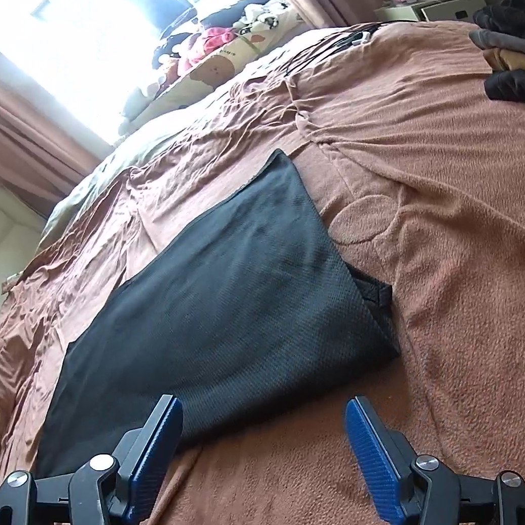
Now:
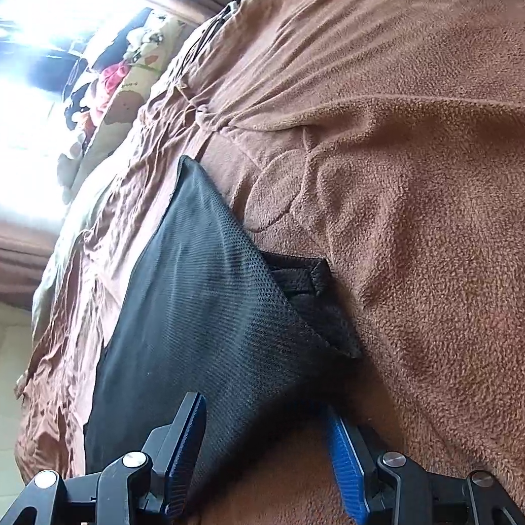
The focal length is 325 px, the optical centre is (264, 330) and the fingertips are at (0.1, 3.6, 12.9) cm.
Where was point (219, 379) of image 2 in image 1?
[275, 339]
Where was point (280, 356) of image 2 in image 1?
[347, 335]
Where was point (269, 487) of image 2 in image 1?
[291, 432]
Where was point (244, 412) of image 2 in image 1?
[301, 367]
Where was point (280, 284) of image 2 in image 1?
[359, 289]
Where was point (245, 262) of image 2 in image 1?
[330, 262]
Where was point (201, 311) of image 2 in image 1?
[268, 283]
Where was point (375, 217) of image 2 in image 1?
[434, 272]
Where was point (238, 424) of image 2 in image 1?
[291, 375]
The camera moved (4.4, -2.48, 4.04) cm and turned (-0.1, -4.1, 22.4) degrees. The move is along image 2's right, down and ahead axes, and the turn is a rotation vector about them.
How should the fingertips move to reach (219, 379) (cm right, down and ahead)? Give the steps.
Match in image 1: (275, 339)
Lens distortion: small
Corrected for the turn = (275, 339) rotated by (0.1, 4.1, -22.4) degrees = (300, 329)
Disparity in x = 300 - 219 = 81 px
Pixels from centre = 300 - 264 = 36 px
Depth = (focal length * move right - pixels from centre * move ahead) / disparity = (325 * 4.4 - 36 * 4.04) / 81 = (1430 - 145.44) / 81 = 1284.56 / 81 = 15.9 cm
Right of the camera = (x - centre x) * depth / focal length = (219 - 264) * 15.9 / 325 = -2.2 cm
Down from the camera = (y - centre y) * depth / focal length = (379 - 330) * 15.9 / 325 = 2.4 cm
Offset = (right, down, depth) - fingertips = (-2.2, 2.4, 15.9) - (0.1, 3.6, 12.9) = (-2.3, -1.2, 3.0) cm
Between the fingers? no
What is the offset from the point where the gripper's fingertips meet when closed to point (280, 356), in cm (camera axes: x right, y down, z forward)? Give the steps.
Match in image 1: (347, 335)
Lens distortion: small
Corrected for the turn = (347, 335) rotated by (0.1, 4.1, -22.4) degrees = (367, 297)
Disparity in x = 367 - 280 = 87 px
Pixels from centre = 367 - 264 = 103 px
Depth = (focal length * move right - pixels from centre * move ahead) / disparity = (325 * 4.4 - 103 * 4.04) / 87 = (1430 - 416.12) / 87 = 1013.88 / 87 = 11.7 cm
Right of the camera = (x - centre x) * depth / focal length = (280 - 264) * 11.7 / 325 = 0.6 cm
Down from the camera = (y - centre y) * depth / focal length = (356 - 330) * 11.7 / 325 = 0.9 cm
Offset = (right, down, depth) - fingertips = (0.6, 0.9, 11.7) - (0.1, 3.6, 12.9) = (0.5, -2.7, -1.2) cm
Between the fingers? no
